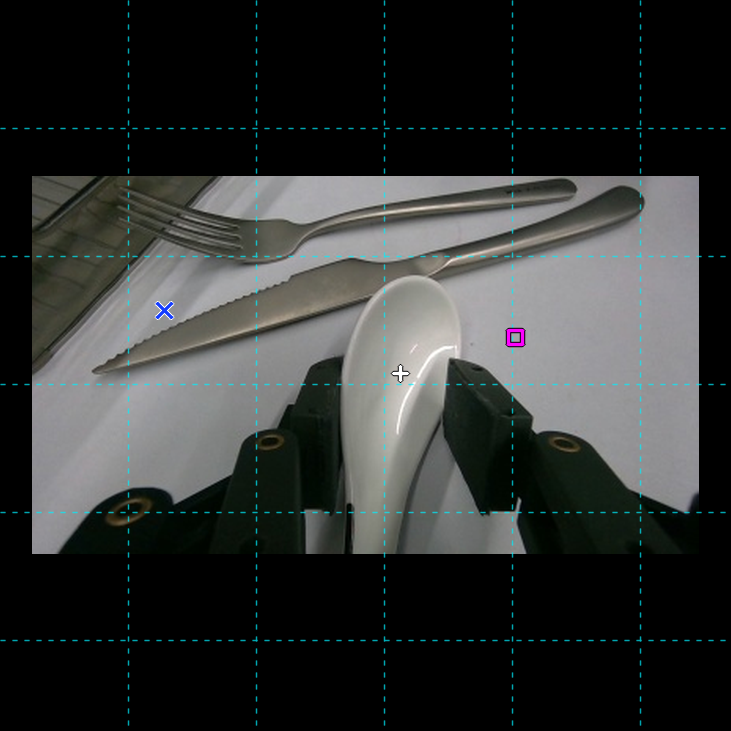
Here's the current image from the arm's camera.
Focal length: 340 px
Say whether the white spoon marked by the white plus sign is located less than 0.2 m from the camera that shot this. Yes.
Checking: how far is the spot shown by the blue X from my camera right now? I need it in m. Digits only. 0.128
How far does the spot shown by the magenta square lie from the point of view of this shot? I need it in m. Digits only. 0.126
